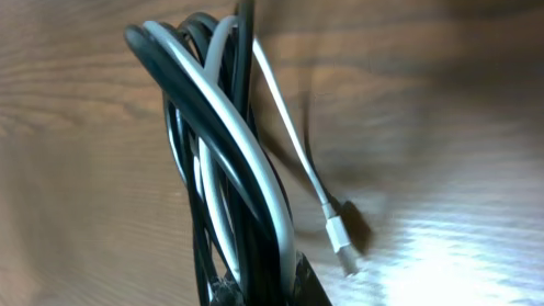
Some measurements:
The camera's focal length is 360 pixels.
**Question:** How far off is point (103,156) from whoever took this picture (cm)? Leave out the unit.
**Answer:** 28.3

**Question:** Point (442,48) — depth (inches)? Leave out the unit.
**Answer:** 5.4

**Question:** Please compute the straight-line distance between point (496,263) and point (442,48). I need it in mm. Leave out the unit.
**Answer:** 84

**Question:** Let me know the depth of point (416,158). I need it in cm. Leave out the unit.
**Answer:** 14.7

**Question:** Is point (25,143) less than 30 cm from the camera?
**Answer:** No

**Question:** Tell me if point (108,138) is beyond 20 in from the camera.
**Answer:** No

